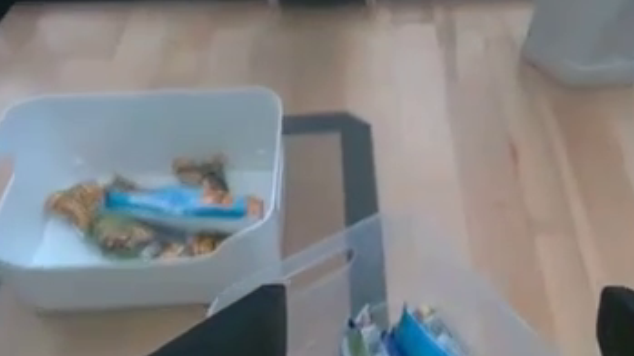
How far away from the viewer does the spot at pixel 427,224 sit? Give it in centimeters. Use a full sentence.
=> The estimated depth of the spot at pixel 427,224 from the camera is 44.7 centimeters.
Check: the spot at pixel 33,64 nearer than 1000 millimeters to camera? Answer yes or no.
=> Yes.
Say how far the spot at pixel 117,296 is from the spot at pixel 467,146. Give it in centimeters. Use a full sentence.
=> The real-world distance between the spot at pixel 117,296 and the spot at pixel 467,146 is approximately 29.9 centimeters.
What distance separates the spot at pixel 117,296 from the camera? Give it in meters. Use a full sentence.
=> The range from the camera to the spot at pixel 117,296 is 0.410 meters.
